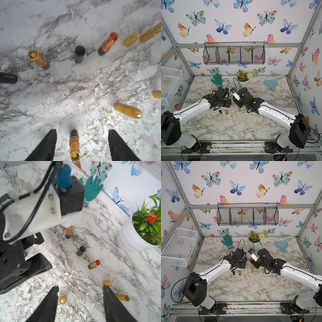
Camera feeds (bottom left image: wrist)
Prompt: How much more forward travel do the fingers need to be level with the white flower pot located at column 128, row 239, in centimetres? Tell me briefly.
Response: Looks like 21.5 cm.

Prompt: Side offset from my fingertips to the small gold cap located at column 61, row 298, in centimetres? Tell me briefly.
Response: Best guess: 4.4 cm left.

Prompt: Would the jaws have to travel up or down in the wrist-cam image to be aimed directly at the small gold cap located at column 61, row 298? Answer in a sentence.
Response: Shift down, then it points at the small gold cap located at column 61, row 298.

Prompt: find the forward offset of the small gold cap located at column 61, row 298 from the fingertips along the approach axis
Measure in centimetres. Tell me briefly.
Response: The small gold cap located at column 61, row 298: 8.4 cm.

